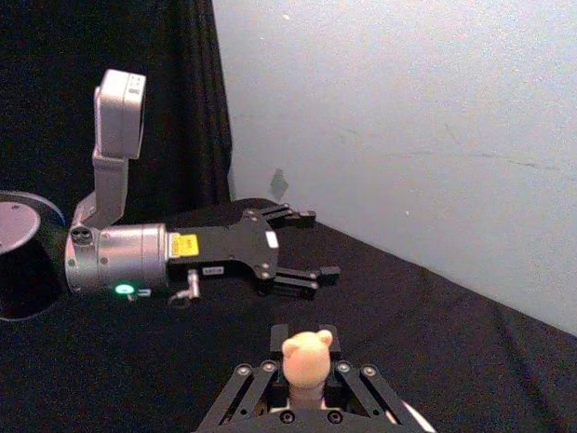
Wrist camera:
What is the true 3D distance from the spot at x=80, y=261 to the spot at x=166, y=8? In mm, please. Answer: 747 millimetres
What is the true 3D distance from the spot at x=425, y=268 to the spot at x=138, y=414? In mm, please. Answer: 412 millimetres
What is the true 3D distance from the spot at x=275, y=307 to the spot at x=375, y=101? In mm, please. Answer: 335 millimetres
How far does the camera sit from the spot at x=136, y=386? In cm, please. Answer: 34.8 centimetres
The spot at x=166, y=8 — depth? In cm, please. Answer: 82.0 centimetres
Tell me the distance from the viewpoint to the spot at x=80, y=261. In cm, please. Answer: 27.9 centimetres
